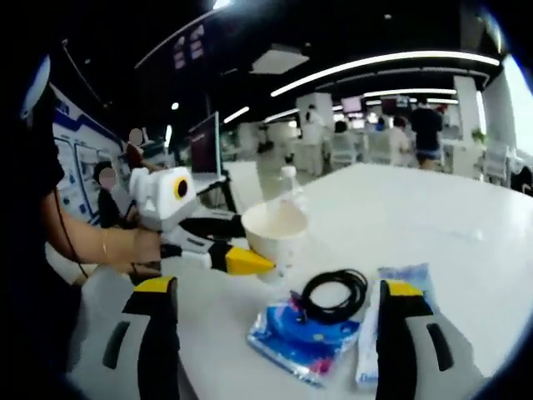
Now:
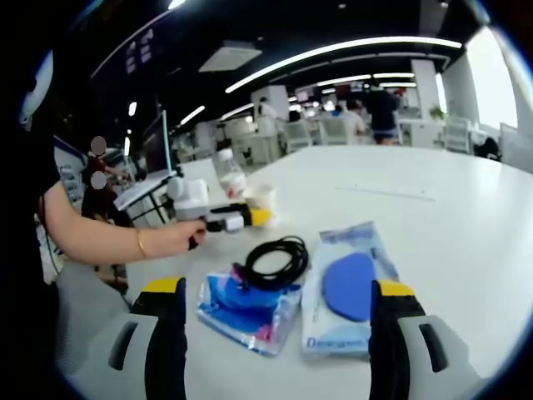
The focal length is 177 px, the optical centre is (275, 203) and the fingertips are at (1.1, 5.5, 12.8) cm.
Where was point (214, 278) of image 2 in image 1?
[273, 308]
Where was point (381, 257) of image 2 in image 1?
[430, 299]
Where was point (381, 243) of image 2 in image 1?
[432, 285]
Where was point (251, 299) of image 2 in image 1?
[308, 333]
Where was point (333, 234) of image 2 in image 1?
[391, 272]
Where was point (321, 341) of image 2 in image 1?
[372, 376]
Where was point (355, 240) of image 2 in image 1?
[410, 280]
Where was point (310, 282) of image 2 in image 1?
[367, 321]
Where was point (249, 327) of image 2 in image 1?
[303, 358]
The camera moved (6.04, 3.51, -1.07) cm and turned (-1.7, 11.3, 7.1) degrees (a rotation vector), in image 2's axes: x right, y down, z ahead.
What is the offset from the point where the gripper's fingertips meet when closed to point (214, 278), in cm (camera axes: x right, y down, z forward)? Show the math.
Match in image 1: (273, 308)
Lens distortion: too large to triangulate
Depth ≈ 22.7 cm
Right of the camera ≈ -8.8 cm
Down from the camera ≈ 10.8 cm
Offset = (right, down, depth) - fingertips = (-8.8, 10.8, 22.7) - (1.1, 5.5, 12.8) = (-9.9, 5.3, 9.9) cm
Would the fingertips close on that exact spot? no
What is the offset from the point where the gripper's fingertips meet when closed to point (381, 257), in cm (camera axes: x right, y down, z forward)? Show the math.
Match in image 1: (430, 299)
Lens distortion: too large to triangulate
Depth ≈ 21.8 cm
Right of the camera ≈ 15.5 cm
Down from the camera ≈ 7.9 cm
Offset = (right, down, depth) - fingertips = (15.5, 7.9, 21.8) - (1.1, 5.5, 12.8) = (14.4, 2.4, 9.0) cm
Would the fingertips close on that exact spot? no
